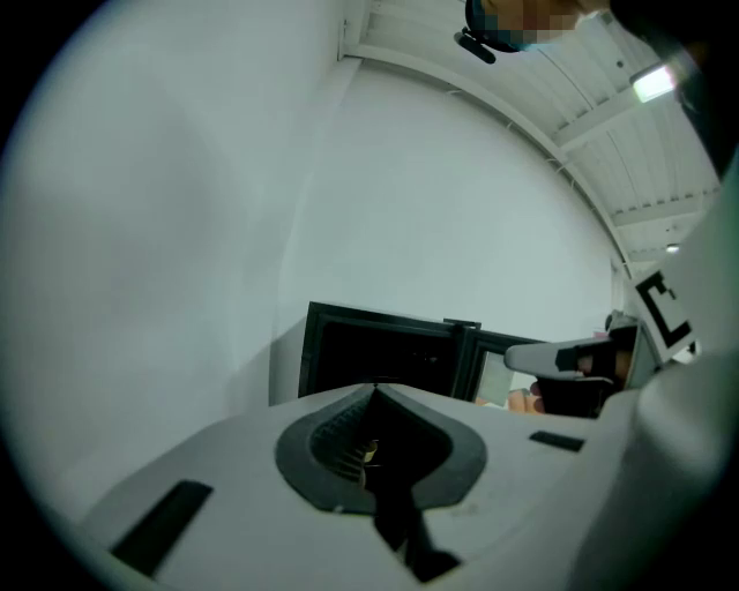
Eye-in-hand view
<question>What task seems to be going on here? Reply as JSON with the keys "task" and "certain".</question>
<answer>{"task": "using a gripper near a black-framed object, exact goal unclear", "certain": false}</answer>
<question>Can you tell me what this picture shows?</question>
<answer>It is a fisheye view past a pale gripper with a dark opening in it, facing a black-framed object against a white wall, with part of a person and a metal roof overhead.</answer>
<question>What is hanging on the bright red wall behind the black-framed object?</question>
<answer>The wall is white, not red.</answer>
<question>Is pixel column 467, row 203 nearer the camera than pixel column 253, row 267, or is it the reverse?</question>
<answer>Pixel column 253, row 267.</answer>
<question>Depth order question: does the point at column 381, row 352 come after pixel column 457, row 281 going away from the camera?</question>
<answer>Nope.</answer>
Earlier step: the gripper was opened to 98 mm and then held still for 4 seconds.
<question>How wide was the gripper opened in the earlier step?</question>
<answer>98 mm</answer>
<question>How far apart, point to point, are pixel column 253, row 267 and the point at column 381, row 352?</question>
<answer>56.0 centimeters.</answer>
